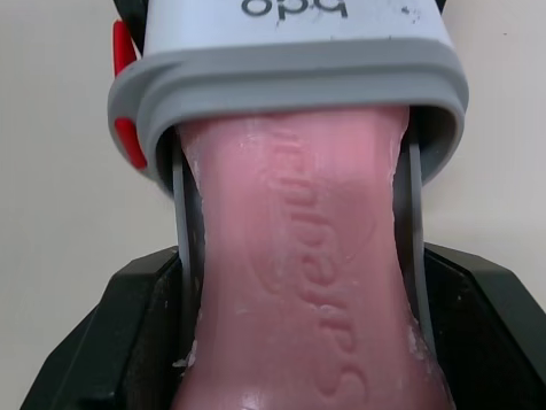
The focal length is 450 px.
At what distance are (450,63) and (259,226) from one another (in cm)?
4.4

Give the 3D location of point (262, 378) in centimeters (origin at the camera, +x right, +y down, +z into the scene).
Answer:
(-0.2, 2.6, 6.7)

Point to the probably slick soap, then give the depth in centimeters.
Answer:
(313, 354), 6.7 centimeters

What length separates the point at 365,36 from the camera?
8.1 cm

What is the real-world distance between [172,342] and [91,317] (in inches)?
0.68

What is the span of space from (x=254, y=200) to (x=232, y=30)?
32 mm

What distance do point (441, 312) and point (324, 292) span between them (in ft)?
0.087

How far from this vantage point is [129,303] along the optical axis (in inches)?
2.78

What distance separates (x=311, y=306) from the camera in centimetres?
6.9

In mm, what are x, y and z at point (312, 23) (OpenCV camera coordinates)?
(7, -33, 84)

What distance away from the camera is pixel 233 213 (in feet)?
0.250

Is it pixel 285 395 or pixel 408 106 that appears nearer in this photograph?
pixel 285 395

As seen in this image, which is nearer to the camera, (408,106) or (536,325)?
(536,325)

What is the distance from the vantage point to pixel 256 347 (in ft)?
0.224

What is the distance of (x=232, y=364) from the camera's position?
2.71 inches

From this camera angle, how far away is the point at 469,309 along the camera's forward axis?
0.073 meters

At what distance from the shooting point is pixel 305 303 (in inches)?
2.72
